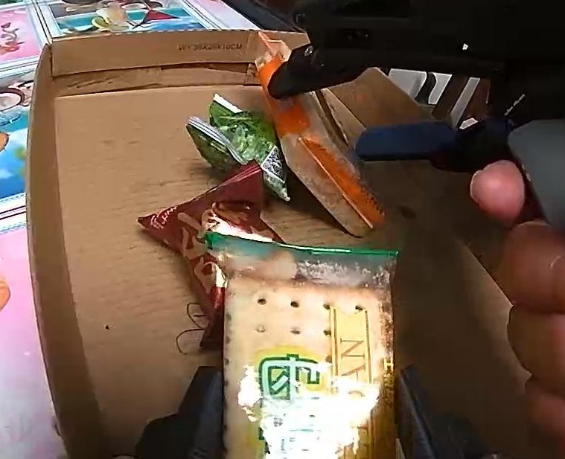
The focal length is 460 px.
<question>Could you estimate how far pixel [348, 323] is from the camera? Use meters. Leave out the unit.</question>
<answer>0.116</answer>
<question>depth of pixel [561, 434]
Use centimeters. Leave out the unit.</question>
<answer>7.5</answer>
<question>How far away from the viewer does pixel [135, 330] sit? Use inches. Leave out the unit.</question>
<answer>6.0</answer>
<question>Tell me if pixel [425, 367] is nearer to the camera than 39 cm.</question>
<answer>yes</answer>
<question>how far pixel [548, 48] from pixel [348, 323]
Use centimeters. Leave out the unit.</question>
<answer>8.9</answer>
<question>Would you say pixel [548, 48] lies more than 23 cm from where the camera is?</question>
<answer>no</answer>
